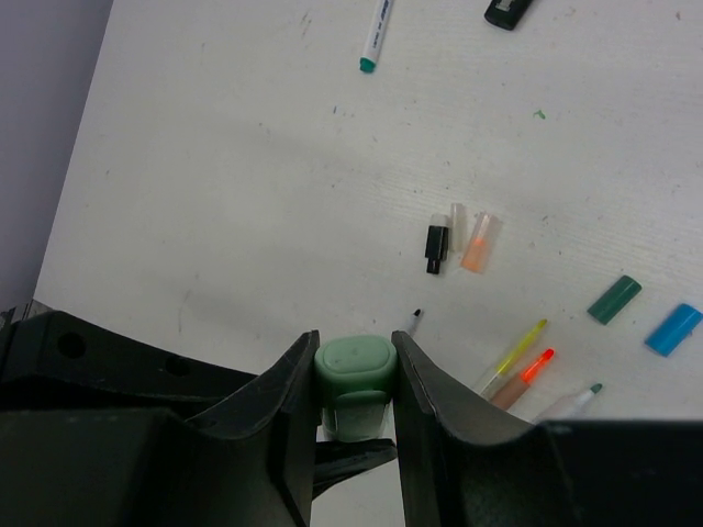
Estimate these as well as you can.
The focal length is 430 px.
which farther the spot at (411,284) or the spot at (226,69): the spot at (226,69)
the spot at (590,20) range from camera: 0.271 m
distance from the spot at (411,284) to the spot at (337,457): 0.182 m
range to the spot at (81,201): 0.508 m
